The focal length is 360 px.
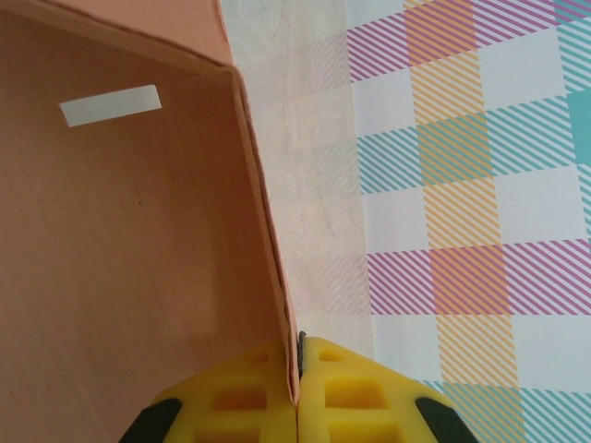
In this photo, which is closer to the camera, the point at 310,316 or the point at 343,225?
the point at 310,316

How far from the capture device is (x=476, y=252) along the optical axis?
0.465 m

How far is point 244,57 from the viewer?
264 millimetres

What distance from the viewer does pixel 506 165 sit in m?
0.456

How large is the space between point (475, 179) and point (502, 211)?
53mm

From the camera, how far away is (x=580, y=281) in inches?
16.42

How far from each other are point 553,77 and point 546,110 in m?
0.041

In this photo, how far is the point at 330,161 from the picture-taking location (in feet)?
1.319

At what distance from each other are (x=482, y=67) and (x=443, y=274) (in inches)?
10.95

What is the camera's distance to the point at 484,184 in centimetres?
46.6

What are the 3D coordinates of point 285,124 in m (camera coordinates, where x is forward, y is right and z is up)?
(0.312, -0.005, 0.085)

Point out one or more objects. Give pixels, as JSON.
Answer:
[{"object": "paper box", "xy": [138, 231]}]

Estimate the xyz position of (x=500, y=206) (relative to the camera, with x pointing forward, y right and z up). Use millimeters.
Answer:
(456, 266, 21)

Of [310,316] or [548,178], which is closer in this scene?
[310,316]

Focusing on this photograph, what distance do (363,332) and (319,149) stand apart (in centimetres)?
22.9

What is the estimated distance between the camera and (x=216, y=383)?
0.069m

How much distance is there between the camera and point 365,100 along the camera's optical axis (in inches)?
21.30

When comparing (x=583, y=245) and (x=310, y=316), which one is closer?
(x=310, y=316)
